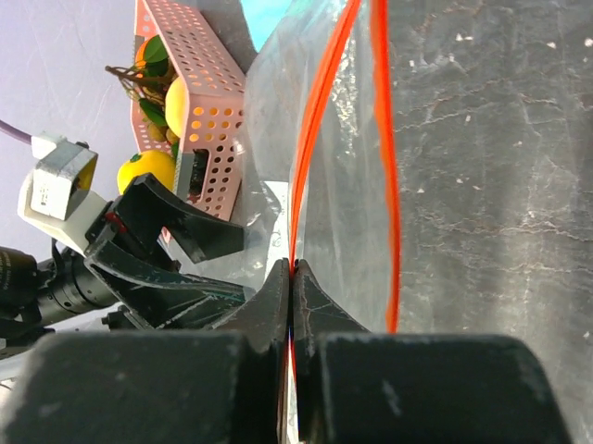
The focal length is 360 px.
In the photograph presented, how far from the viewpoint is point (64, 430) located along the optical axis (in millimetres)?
29

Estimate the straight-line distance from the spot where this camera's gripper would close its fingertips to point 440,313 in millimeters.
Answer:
113

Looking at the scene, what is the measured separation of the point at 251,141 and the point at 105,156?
1.749ft

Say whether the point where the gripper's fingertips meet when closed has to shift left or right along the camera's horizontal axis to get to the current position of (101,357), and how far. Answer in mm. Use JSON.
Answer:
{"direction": "left", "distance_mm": 16}

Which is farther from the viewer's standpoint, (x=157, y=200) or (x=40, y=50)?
(x=40, y=50)

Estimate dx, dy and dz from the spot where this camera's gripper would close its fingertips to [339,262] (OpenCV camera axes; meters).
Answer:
(0.036, 0.014, 0.135)

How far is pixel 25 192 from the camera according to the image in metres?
0.228

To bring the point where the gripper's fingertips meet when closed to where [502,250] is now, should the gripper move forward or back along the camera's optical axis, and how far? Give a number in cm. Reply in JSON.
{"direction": "forward", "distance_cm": 2.9}

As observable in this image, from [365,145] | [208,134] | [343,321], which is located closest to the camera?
[343,321]

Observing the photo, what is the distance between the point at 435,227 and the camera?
8.29 inches

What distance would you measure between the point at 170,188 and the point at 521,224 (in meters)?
0.368

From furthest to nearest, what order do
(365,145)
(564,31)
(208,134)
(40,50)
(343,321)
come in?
(40,50) > (208,134) > (365,145) > (564,31) > (343,321)

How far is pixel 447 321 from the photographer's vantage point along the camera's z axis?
208 millimetres

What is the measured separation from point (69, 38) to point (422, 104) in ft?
2.396

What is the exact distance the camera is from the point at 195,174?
15.64 inches

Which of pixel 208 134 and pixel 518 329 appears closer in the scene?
pixel 518 329

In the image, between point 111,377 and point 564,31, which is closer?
point 111,377

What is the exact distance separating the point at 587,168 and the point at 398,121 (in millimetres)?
106

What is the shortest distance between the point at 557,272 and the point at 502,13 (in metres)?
0.123

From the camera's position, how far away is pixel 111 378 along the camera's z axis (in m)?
0.032

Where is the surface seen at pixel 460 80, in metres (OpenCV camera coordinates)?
(0.087, -0.076, 0.190)

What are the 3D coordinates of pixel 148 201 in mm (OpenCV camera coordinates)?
(-130, -19, 317)

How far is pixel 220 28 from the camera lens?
0.460 m

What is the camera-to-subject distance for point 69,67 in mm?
685

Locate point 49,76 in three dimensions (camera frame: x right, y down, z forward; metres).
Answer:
(-0.465, -0.277, 0.674)

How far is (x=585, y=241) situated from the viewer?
14.9 centimetres

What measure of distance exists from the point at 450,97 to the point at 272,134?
194 mm
